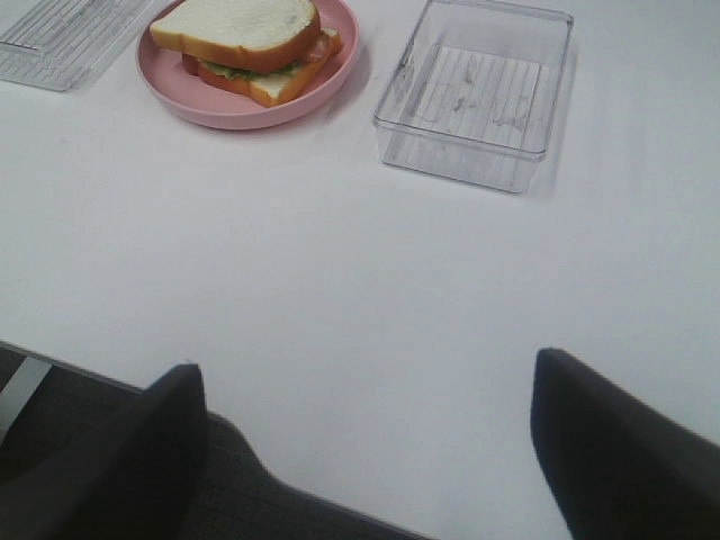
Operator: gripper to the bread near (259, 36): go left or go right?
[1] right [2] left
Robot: [2] left
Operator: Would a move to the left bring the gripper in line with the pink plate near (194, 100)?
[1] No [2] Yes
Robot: [2] Yes
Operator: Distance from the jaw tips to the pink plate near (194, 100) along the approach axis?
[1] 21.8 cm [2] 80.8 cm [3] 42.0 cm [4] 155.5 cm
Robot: [3] 42.0 cm
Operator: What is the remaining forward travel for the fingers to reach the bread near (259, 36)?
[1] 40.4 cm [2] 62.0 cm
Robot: [1] 40.4 cm
